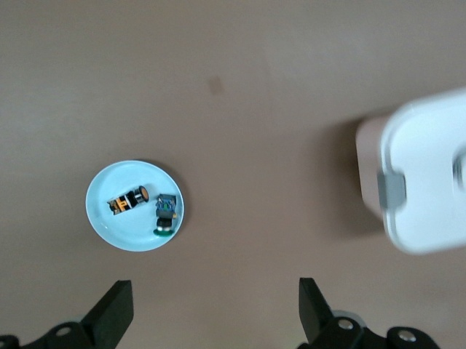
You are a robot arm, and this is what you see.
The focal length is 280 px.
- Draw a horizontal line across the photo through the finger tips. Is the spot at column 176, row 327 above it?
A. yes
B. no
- B.
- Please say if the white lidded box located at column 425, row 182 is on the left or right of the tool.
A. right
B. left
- A.
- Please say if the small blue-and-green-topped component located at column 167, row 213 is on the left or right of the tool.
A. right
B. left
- B.
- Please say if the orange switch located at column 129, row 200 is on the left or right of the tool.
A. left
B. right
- A.
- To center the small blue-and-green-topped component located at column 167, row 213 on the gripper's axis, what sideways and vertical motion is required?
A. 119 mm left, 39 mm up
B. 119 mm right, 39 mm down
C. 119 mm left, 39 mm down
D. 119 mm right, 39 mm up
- C.
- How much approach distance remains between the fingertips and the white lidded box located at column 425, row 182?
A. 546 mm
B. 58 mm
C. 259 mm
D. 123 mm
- C.
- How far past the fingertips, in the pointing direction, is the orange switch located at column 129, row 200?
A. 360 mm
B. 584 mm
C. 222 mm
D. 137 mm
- A.
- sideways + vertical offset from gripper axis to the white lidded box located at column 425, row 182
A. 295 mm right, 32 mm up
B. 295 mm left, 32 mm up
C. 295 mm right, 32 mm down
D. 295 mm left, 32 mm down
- A.
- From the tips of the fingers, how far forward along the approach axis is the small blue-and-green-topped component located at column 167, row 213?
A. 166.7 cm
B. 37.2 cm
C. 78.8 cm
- B.
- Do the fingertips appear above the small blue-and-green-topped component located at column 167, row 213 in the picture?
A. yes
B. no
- B.
